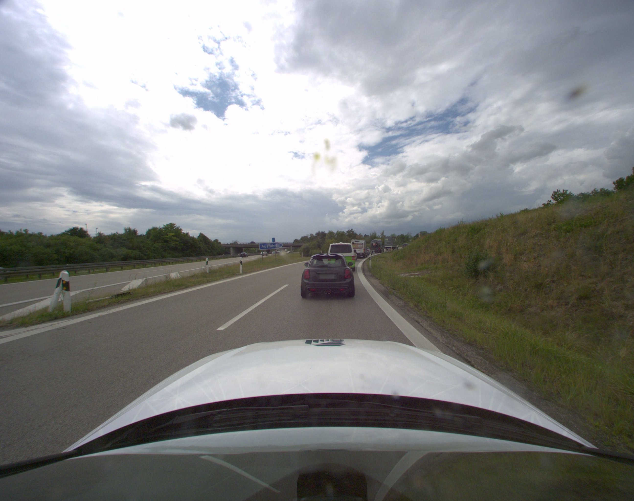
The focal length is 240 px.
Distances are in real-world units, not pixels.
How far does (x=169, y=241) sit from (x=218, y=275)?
72881 millimetres

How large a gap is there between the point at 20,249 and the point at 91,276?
89.3ft

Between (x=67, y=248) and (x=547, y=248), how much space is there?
62118 mm

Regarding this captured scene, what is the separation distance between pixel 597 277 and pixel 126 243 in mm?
74245

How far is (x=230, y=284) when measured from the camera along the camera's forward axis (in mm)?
10958

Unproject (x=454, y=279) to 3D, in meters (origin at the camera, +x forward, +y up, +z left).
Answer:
(9.98, -1.26, -5.59)

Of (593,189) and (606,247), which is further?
(593,189)

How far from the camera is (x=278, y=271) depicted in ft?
55.5

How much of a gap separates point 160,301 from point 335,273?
5.59 meters

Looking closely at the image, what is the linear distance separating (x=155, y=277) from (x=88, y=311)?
1042 centimetres

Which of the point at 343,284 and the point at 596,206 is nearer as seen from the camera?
the point at 343,284

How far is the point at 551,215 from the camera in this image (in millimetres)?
10070

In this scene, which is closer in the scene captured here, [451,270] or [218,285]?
[218,285]

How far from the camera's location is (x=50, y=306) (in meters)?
7.10

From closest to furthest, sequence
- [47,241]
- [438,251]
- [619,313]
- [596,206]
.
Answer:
[619,313] → [596,206] → [438,251] → [47,241]

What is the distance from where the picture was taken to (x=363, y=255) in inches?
1287

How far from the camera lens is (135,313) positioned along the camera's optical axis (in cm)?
600

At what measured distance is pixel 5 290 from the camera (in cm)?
1122

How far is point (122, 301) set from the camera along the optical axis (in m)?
7.23

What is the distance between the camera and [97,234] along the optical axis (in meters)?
52.5

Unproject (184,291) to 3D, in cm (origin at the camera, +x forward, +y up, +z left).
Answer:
(902, -161, 522)

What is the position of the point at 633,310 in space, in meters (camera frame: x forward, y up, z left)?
(4.83, -1.24, -6.37)

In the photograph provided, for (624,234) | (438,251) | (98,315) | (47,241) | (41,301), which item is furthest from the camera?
(47,241)
